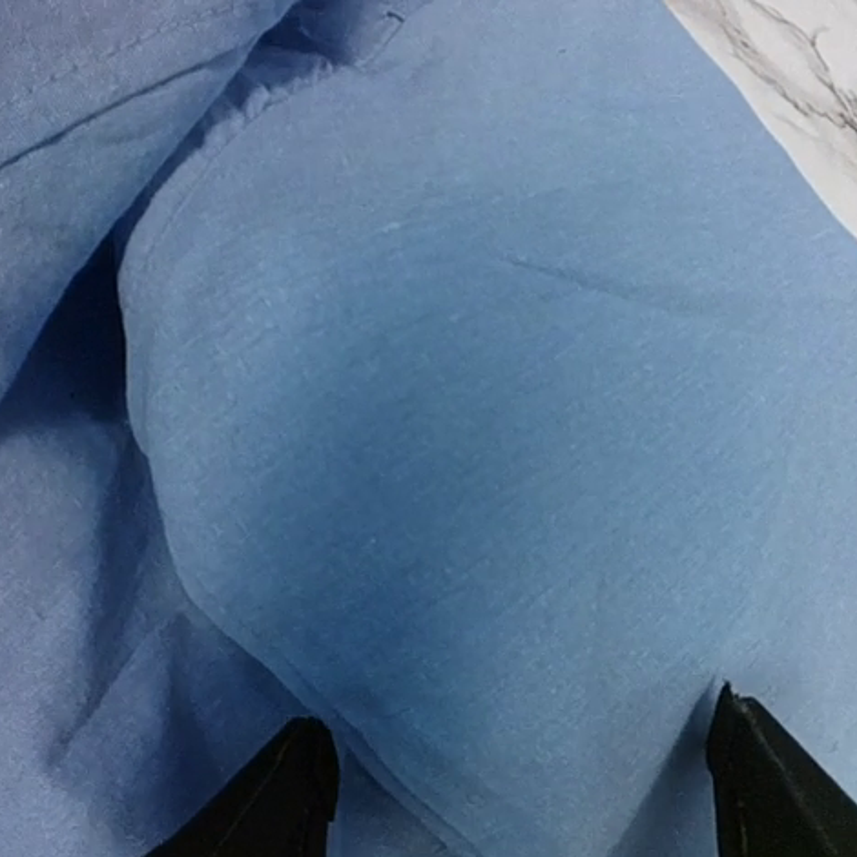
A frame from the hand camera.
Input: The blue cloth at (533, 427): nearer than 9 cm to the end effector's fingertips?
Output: yes
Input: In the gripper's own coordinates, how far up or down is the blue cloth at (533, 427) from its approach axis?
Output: up by 3.8 cm
